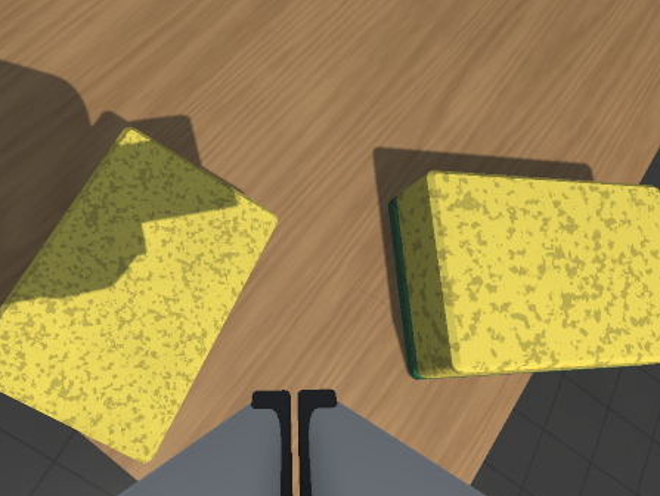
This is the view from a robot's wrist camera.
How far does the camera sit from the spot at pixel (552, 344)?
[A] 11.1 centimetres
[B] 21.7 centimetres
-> B
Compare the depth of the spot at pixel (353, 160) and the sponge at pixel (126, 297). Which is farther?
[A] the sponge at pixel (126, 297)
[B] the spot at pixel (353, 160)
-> B
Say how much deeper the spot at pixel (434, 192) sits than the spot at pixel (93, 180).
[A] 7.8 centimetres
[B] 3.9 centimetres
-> B
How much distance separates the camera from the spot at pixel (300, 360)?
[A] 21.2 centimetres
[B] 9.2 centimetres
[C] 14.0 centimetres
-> A
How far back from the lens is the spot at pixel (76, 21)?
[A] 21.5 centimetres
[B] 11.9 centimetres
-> A
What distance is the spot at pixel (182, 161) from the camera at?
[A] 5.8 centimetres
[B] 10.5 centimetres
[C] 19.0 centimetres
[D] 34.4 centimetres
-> C
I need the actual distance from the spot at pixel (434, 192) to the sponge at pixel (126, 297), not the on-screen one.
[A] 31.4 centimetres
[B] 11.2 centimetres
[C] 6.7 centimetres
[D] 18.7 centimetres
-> B
